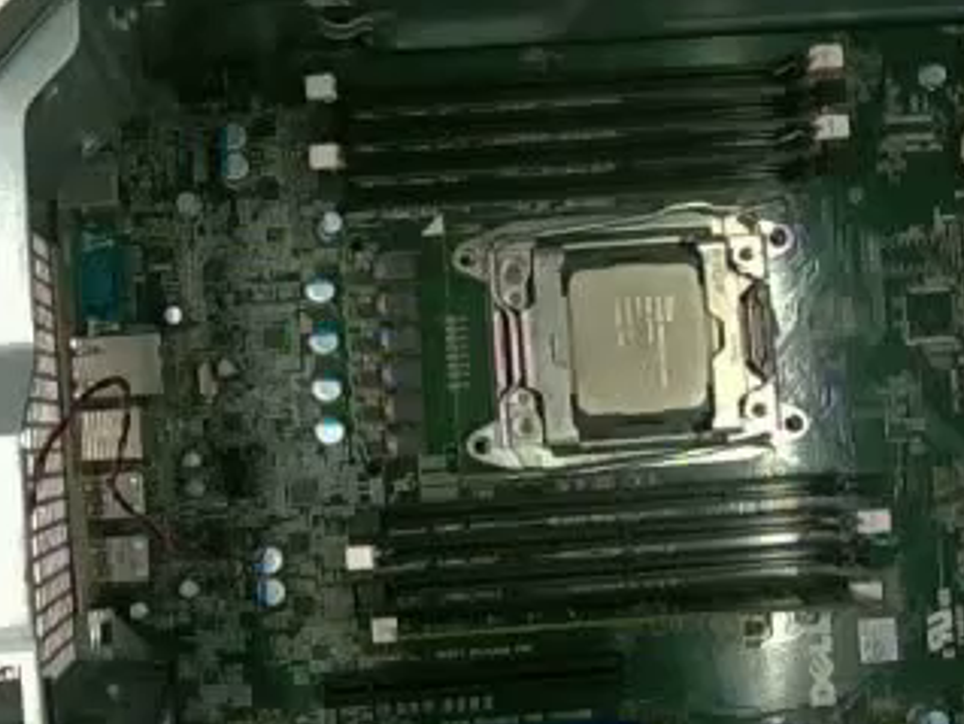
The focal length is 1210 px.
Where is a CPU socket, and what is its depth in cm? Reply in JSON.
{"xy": [632, 322], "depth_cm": 35.2}
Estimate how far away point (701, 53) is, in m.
0.363
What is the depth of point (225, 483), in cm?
35.5
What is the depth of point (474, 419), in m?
0.357
